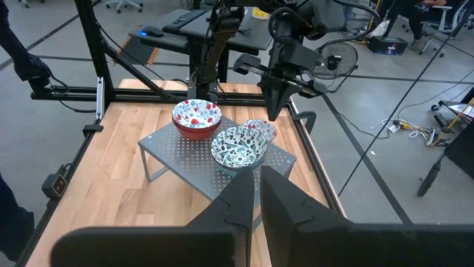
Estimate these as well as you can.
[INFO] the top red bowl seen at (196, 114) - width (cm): 11.8
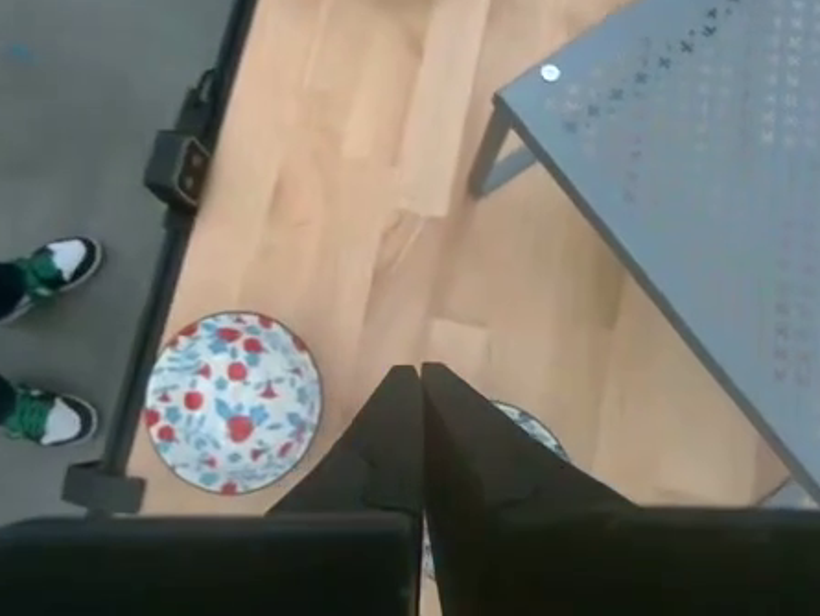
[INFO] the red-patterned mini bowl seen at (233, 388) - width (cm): 11.7
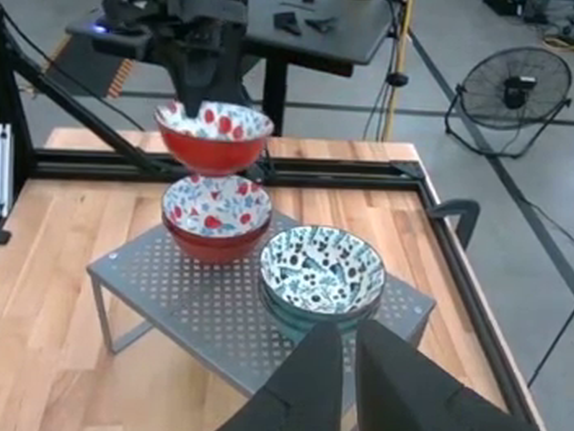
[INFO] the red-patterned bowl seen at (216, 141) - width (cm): 10.2
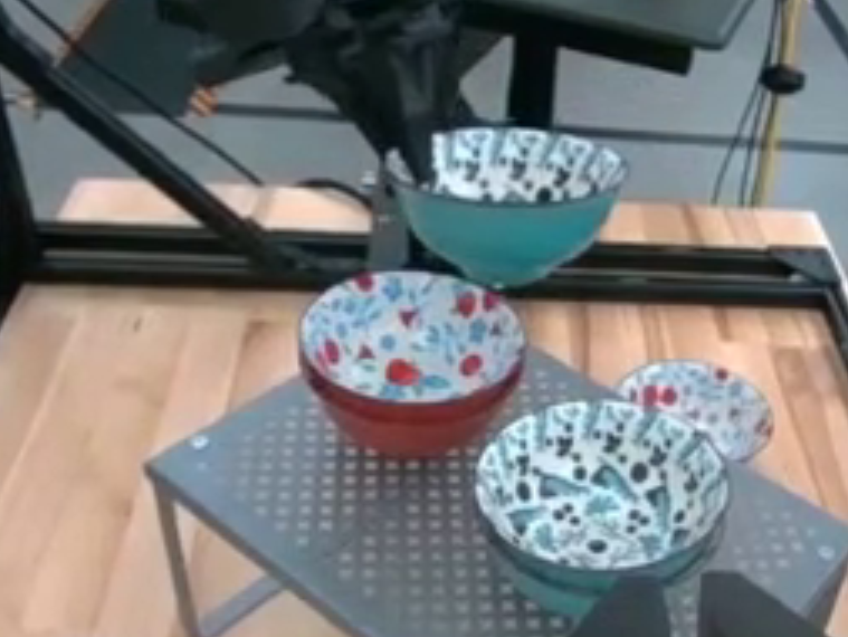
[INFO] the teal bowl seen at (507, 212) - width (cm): 11.1
